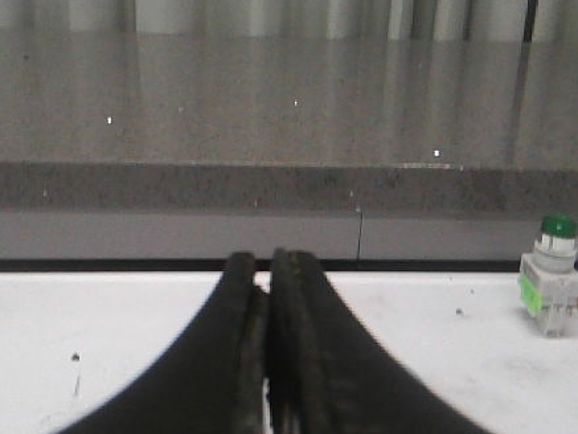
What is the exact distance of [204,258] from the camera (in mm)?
555

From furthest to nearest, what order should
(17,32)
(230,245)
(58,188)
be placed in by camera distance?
1. (17,32)
2. (230,245)
3. (58,188)

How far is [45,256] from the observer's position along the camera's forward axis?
0.542 m

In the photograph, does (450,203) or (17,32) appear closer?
(450,203)

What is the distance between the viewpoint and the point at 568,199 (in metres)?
0.537

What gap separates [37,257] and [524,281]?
385 millimetres

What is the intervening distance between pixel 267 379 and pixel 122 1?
1095 millimetres

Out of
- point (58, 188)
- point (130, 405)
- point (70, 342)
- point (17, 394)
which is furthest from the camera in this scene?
point (58, 188)

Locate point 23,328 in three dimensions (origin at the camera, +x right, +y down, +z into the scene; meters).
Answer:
(-0.187, 0.078, 0.465)

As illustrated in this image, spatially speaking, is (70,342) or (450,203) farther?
(450,203)

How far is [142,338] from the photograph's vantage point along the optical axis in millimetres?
462

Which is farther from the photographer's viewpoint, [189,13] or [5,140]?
[189,13]

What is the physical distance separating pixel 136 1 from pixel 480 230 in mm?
765

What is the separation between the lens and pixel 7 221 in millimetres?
525

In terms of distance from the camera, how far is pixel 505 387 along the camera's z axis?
0.431m

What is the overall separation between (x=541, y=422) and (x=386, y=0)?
0.848 meters

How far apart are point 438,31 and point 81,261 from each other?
798 millimetres

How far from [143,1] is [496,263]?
764 mm

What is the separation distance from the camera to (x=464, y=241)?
0.561 m

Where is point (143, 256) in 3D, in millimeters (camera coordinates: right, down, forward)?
(-122, 32, 550)

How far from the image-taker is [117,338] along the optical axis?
18.13 inches

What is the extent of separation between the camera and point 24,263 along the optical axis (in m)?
0.544

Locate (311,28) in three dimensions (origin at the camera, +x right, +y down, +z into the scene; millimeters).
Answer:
(40, -331, 1116)
